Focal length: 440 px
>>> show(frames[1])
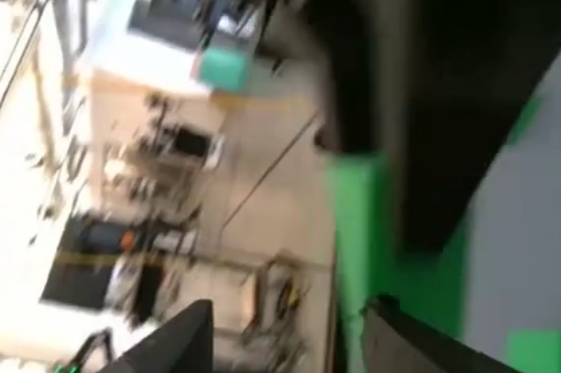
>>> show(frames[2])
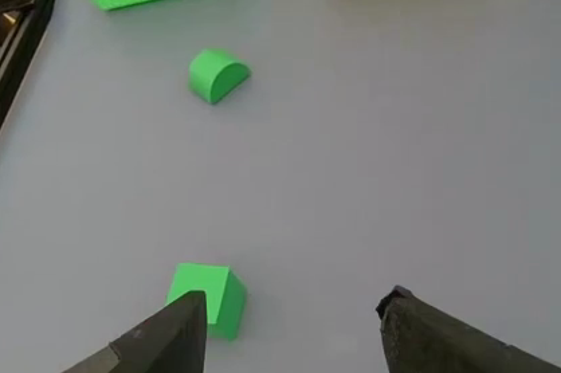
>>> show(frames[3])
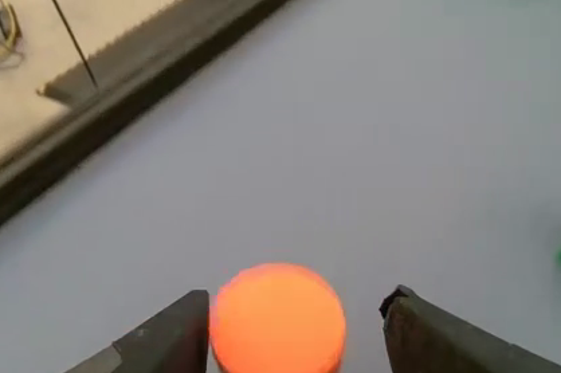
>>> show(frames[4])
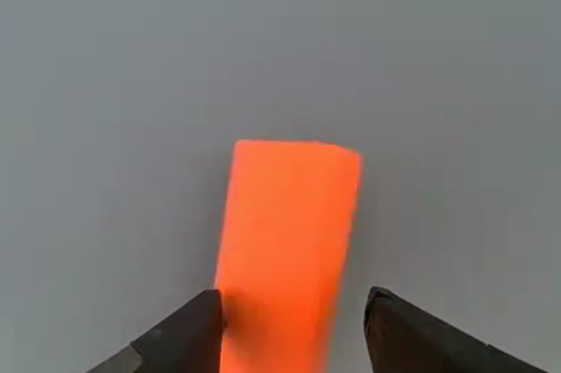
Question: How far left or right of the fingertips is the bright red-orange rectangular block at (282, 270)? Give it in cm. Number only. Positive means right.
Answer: -0.3

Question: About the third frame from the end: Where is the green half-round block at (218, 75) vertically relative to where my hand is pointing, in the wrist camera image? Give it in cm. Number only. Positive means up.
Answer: +6.0

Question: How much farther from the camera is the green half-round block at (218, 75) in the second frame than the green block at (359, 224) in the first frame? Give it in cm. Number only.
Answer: 19.9

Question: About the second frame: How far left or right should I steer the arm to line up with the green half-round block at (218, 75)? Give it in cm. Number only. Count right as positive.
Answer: -3.6

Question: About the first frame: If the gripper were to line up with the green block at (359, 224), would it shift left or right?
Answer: right

